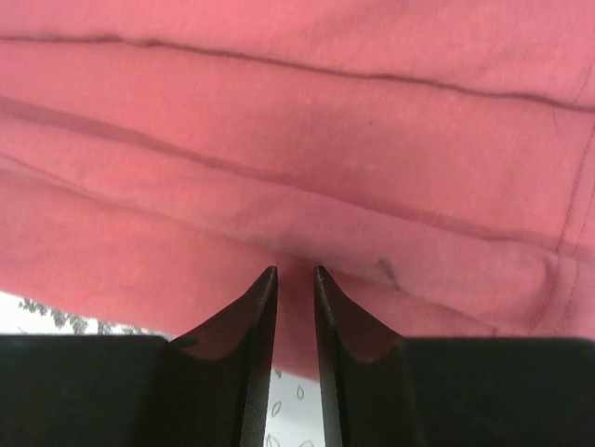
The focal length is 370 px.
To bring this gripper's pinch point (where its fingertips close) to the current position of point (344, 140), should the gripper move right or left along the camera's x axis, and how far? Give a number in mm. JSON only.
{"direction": "right", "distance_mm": 20}

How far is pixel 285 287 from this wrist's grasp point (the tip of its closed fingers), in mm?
12

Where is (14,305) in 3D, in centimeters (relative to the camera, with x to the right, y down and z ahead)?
(-14.8, 4.1, 18.9)

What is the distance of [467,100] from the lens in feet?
0.450

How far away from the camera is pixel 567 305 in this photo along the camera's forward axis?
137mm

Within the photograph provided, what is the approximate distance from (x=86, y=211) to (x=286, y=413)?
13.4 cm

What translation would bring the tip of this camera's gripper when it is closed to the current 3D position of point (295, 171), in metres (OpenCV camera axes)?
(0.000, -0.042, 0.003)

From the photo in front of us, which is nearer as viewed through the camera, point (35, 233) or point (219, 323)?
point (219, 323)

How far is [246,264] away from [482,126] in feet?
0.360

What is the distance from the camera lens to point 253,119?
0.152 metres

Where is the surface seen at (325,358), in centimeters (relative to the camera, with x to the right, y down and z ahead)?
(0.7, 3.4, 9.5)

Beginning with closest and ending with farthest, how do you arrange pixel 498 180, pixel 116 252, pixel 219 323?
pixel 219 323 < pixel 498 180 < pixel 116 252

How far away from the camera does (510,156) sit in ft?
0.447

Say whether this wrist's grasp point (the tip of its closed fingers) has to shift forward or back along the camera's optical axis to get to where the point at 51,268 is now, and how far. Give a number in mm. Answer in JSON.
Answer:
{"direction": "forward", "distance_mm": 22}

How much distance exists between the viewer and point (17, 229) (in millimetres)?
175

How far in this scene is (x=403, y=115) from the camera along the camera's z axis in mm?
141

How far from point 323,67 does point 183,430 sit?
13.3 centimetres

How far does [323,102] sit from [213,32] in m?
0.054

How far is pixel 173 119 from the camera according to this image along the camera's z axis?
158 mm

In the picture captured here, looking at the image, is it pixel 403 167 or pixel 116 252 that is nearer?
pixel 403 167

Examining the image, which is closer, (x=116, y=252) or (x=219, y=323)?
(x=219, y=323)

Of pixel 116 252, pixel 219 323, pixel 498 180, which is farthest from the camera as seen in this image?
pixel 116 252

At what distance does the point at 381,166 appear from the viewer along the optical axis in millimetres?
146

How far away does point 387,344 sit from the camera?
73 millimetres

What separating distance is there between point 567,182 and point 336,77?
9.6 centimetres

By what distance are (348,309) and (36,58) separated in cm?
17.6

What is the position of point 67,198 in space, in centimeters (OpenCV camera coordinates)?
(-10.9, -1.4, 17.2)
